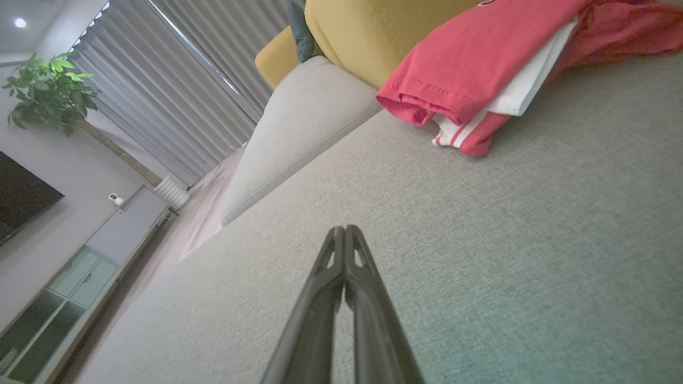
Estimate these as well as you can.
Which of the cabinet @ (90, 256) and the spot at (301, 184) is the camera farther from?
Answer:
The cabinet @ (90, 256)
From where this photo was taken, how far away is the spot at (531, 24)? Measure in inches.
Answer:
Roughly 7.1 in
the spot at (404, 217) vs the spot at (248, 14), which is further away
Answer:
The spot at (248, 14)
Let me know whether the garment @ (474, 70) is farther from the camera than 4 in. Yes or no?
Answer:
Yes
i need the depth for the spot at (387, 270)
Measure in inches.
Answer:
Roughly 7.3 in
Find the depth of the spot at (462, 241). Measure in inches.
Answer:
Roughly 6.6 in
